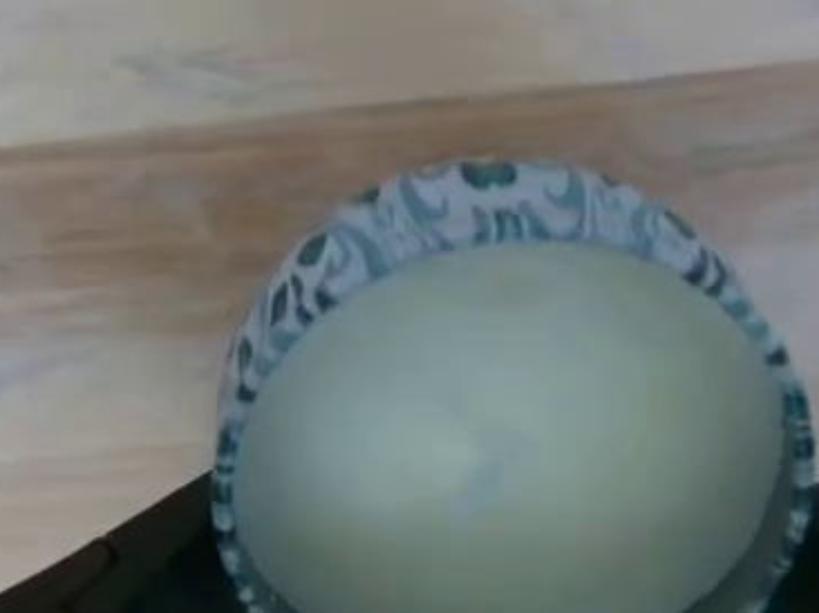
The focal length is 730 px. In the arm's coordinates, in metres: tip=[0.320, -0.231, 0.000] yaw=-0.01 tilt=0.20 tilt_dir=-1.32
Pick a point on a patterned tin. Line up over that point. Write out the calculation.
Patterned tin: at (509, 455)
Going straight down, the gripper lands at: (468, 464)
Gap right in the image ≈ 0.001 m
Gap up in the image ≈ 0.019 m
Image right, in the arm's axes = (cos(yaw), sin(yaw)) = (cos(-0.01), sin(-0.01)) = (1.000, -0.010)
Image up, in the arm's axes = (-sin(yaw), cos(yaw)) = (0.010, 1.000)
Move = gap right · image right + gap up · image up = 0.001 · (1.000, -0.010) + 0.019 · (0.010, 1.000) = (0.001, 0.019) m
New position = tip + move = (0.320, -0.231) + (0.001, 0.019) = (0.321, -0.212) m
Length of the move = √(0.001² + 0.019²) = 0.019 m
Lined up before moving (within 0.02 m)? 0.019 < 0.02, so yes
